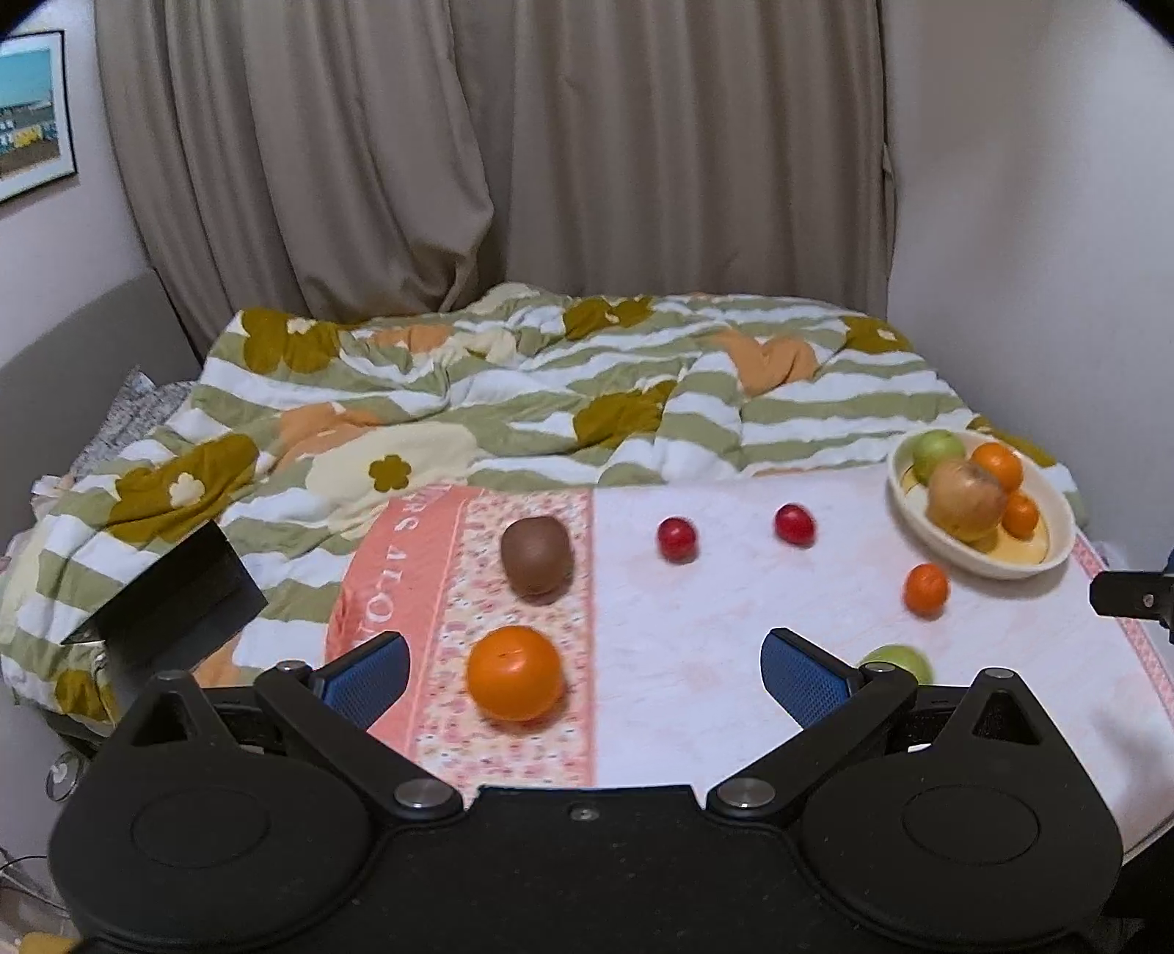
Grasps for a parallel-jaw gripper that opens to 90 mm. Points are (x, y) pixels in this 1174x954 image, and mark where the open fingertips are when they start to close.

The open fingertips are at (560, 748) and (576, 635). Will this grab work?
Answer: No

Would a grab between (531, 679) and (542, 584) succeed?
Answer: No

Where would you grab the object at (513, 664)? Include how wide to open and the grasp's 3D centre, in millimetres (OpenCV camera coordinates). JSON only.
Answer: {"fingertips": [[454, 704], [578, 664]], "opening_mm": 80, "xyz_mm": [-43, 105, 322]}

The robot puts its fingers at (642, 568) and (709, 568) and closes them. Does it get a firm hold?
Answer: No

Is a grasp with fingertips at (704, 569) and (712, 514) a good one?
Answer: No

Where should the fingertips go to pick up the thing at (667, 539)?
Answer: [[644, 545], [709, 547]]

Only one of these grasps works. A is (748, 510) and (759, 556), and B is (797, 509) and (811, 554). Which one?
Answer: B

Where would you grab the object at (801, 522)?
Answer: [[765, 518], [825, 544]]

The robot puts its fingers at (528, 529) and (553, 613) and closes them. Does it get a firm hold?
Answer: Yes

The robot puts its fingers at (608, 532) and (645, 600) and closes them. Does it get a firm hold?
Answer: No

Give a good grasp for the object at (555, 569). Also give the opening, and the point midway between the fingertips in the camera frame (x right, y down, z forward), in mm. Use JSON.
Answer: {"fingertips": [[490, 578], [588, 558]], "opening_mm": 74, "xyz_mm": [-35, 42, 405]}

